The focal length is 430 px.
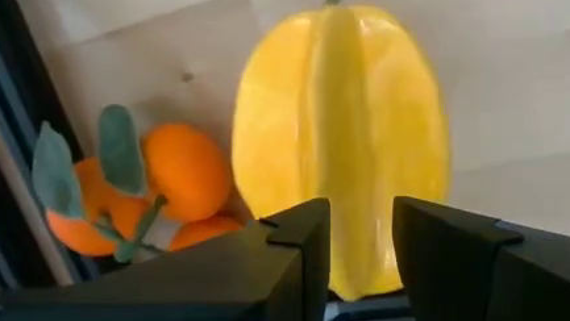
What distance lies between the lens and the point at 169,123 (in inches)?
7.97

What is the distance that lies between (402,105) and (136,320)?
0.103 metres

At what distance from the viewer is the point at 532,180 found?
0.559 feet

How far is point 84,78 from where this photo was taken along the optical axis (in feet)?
0.716

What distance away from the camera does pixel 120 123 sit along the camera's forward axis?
19.3 centimetres

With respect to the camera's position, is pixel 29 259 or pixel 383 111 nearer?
pixel 383 111

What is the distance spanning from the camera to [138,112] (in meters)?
0.216

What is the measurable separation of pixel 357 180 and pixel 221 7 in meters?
0.108

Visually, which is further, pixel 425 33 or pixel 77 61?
pixel 77 61

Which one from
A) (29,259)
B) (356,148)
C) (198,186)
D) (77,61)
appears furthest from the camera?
(29,259)

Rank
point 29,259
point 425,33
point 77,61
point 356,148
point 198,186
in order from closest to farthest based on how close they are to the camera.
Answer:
point 356,148 < point 425,33 < point 198,186 < point 77,61 < point 29,259

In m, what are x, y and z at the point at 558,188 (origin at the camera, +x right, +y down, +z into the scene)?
(0.113, 0.012, 0.168)

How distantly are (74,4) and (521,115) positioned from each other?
0.207 m

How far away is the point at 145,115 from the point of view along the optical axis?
215mm

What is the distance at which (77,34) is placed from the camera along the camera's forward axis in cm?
21.1

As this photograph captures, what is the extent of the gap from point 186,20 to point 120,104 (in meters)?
0.057

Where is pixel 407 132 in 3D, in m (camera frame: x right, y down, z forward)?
(0.036, -0.008, 0.123)

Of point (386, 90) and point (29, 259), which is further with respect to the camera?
point (29, 259)

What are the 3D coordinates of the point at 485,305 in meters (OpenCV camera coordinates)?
(0.027, 0.019, 0.056)

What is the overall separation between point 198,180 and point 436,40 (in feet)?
0.377

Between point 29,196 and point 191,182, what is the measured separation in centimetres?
10.2

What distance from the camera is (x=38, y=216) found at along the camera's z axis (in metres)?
0.236

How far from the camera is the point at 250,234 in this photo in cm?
7.5
